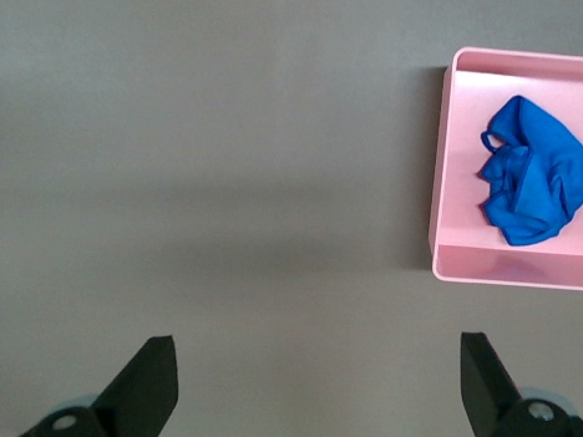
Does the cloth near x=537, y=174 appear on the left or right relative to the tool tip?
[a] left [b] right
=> [b] right
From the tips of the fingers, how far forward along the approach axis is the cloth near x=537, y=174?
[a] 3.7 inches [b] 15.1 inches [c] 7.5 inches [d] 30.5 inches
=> [b] 15.1 inches
